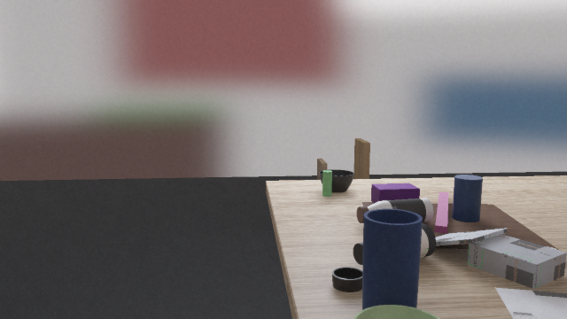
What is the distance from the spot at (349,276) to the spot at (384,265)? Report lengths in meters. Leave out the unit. 0.134
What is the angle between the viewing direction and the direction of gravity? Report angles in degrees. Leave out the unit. 81
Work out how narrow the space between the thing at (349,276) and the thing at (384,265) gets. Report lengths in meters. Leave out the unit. 0.029
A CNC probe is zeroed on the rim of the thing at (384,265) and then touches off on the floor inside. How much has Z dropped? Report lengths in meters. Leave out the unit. 0.107
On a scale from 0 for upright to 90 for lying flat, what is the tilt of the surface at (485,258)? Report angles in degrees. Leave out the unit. 0
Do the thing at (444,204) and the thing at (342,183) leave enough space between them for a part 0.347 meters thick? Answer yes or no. no
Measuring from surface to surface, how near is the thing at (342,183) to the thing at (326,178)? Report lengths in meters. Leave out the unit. 0.007
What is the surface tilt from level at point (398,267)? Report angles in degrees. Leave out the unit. 89
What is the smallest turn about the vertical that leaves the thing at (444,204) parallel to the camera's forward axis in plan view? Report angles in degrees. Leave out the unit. 19
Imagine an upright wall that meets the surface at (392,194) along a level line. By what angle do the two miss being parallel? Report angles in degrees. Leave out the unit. 1
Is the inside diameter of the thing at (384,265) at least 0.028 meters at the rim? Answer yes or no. yes
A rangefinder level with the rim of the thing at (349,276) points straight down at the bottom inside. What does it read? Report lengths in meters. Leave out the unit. 0.013
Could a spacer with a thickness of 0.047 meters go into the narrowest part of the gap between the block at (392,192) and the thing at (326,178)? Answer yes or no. yes
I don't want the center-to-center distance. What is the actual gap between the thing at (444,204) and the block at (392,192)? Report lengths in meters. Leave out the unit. 0.037
